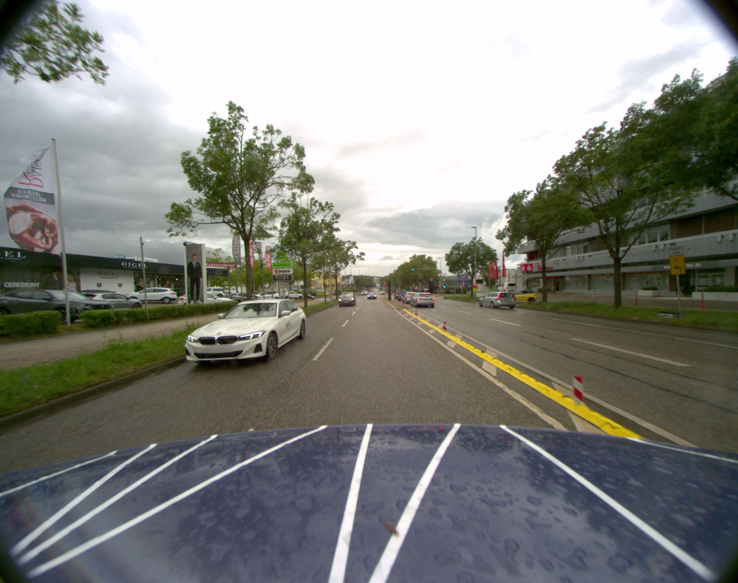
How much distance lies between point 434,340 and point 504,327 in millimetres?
4940

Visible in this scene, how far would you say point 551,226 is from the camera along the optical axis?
64.7 feet

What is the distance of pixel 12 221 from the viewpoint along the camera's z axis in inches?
342

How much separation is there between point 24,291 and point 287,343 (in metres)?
26.9

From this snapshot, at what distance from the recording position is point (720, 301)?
19663mm

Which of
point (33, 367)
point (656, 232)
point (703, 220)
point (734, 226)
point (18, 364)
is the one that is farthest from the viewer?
point (656, 232)

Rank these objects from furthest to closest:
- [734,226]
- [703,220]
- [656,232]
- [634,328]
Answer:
[656,232], [703,220], [734,226], [634,328]

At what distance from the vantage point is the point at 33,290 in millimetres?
20224

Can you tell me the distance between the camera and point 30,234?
29.5 feet

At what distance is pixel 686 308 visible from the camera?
44.2 ft

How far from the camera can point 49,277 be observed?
836 inches

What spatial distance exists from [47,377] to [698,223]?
4116 centimetres

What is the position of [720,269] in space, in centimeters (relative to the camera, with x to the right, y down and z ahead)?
(3041, -215, 2253)

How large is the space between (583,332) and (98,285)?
37.7 m

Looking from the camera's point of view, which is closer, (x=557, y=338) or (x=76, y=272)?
(x=557, y=338)

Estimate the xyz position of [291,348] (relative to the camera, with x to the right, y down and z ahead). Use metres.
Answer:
(-2.47, 1.69, 8.06)

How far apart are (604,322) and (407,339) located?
1236 cm

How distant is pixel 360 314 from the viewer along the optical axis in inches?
741

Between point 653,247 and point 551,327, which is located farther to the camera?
point 653,247

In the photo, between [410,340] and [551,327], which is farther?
[551,327]

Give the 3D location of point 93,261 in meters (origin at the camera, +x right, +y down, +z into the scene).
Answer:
(-24.64, -2.95, 23.04)

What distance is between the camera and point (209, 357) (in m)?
5.44

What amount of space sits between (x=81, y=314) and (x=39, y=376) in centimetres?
955
